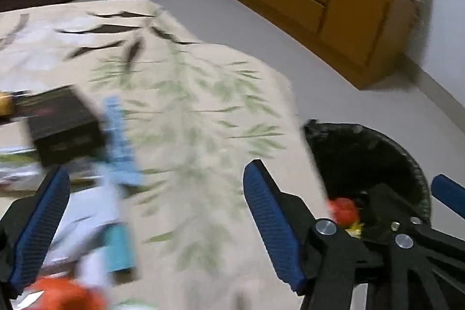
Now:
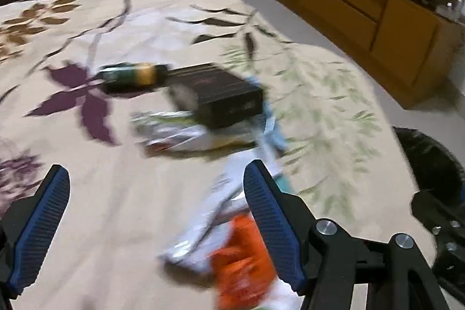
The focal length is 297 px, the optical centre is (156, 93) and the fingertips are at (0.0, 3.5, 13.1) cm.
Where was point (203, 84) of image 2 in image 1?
[41, 115]
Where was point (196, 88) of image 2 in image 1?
[31, 121]
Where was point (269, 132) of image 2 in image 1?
[117, 166]
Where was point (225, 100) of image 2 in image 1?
[52, 137]
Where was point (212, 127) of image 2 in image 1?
[46, 165]
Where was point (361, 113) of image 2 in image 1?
[259, 127]
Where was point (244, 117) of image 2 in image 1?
[82, 151]
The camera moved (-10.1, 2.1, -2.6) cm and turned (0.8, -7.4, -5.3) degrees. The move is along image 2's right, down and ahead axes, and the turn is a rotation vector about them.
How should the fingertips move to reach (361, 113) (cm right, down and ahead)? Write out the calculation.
In image 1: (259, 127)
Lens distortion: too large to triangulate
Depth ≈ 25.9 cm
Right of the camera ≈ 21.8 cm
Down from the camera ≈ 2.1 cm
From the fingertips = (right, down, depth) − fingertips = (21.8, 2.1, 25.9) − (0.0, 3.5, 13.1) = (21.8, -1.4, 12.8) cm
Would the fingertips close on that exact spot? no
